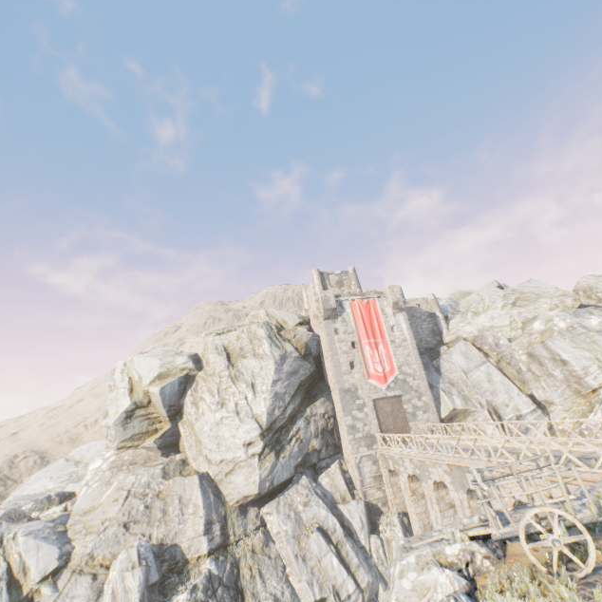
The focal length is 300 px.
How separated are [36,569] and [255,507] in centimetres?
1274

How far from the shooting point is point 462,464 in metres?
16.0

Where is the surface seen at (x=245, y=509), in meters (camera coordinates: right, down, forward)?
(-4.06, 15.32, 22.13)

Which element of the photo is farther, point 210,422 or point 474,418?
point 474,418

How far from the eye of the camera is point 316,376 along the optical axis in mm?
29275

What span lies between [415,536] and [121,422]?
26.1m

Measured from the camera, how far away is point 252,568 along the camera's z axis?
1917 centimetres

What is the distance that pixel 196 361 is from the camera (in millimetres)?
28873

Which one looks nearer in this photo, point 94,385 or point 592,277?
point 592,277

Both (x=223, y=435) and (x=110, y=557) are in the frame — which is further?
(x=223, y=435)

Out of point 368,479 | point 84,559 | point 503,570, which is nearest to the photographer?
point 503,570

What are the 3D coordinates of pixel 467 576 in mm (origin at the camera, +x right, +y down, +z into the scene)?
(3464, 5773, 6297)

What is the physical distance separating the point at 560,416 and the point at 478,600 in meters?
27.4

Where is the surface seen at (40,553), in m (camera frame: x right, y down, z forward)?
(-15.23, 14.83, 17.76)

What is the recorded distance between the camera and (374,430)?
2622 cm

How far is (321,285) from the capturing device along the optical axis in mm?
36122

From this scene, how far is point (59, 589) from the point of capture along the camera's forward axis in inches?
654

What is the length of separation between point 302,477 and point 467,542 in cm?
1967

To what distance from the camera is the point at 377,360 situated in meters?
28.5

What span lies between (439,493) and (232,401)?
53.0ft

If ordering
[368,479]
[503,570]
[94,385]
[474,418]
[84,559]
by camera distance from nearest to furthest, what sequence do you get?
[503,570], [84,559], [368,479], [474,418], [94,385]

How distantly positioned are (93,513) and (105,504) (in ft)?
2.51

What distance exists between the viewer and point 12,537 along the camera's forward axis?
18124mm
